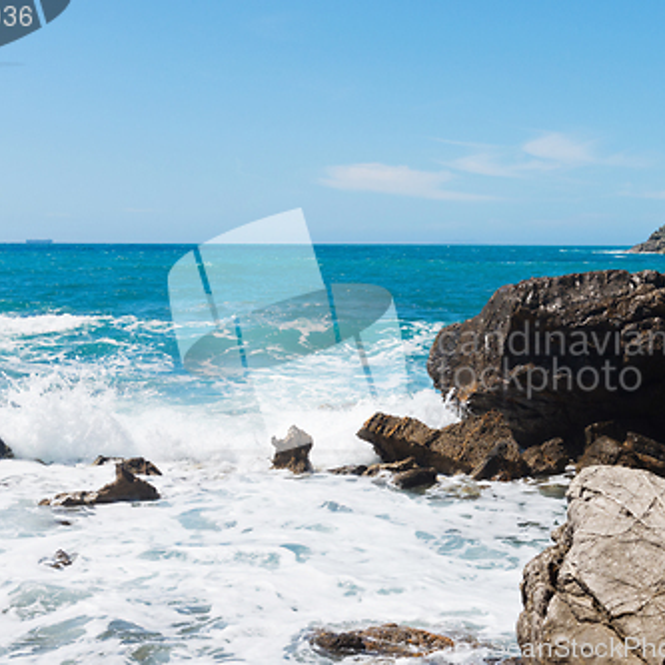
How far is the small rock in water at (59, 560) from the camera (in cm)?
536.3
